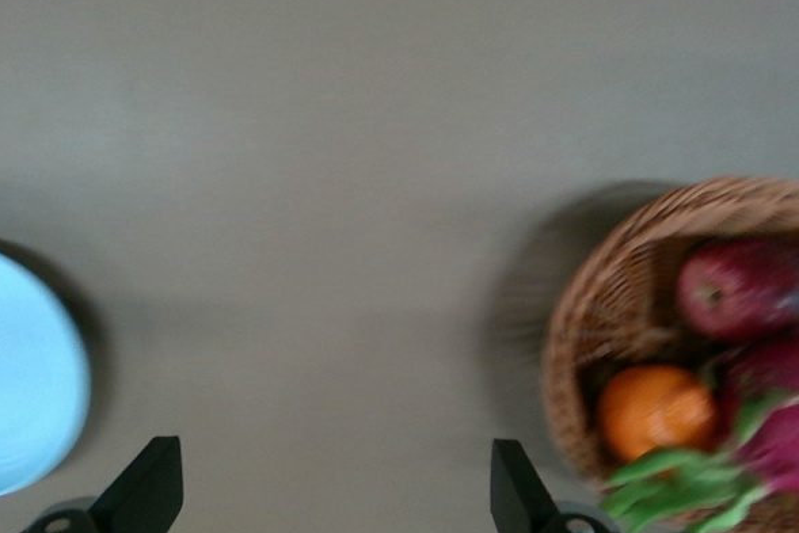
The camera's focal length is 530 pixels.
> In the camera on the hand, the dark red apple at (737, 290) is how much up or down from the gripper center line (centimetres)? A rough figure will do.
up: 3
> For a straight-on approach to the basket at (613, 318), what lateral and vertical repositioning does the gripper need first (centimetres)? A rough figure will do.
right: 19; up: 1
> How far across, left or right, is the dark red apple at (737, 290) from the jaws (centimetres)? A rough figure will do.
right: 25
